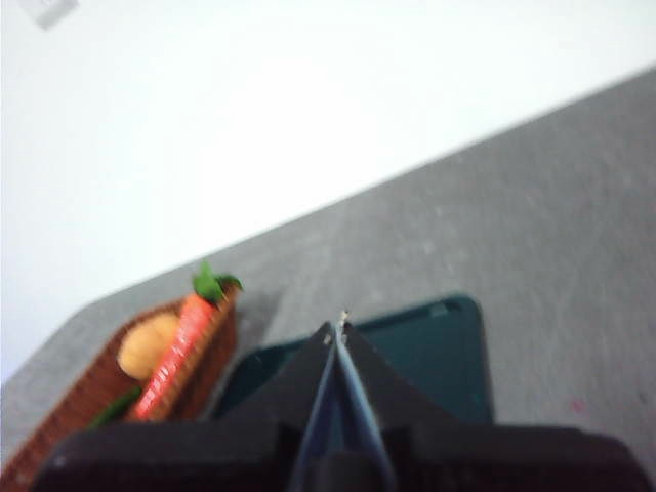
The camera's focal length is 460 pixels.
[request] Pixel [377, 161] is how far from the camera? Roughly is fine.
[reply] 79 cm
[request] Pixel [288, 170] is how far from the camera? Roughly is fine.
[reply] 83 cm
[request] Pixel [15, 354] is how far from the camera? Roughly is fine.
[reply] 112 cm
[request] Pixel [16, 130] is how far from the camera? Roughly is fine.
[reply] 86 cm
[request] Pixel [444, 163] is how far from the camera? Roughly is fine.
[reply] 75 cm
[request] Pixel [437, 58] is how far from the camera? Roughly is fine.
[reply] 70 cm
